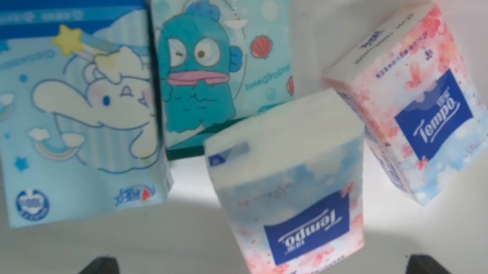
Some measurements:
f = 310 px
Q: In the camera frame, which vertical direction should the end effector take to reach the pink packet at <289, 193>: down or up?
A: Up.
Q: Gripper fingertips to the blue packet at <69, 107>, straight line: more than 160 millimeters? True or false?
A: False.
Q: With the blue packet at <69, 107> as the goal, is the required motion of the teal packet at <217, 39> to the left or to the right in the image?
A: Left.
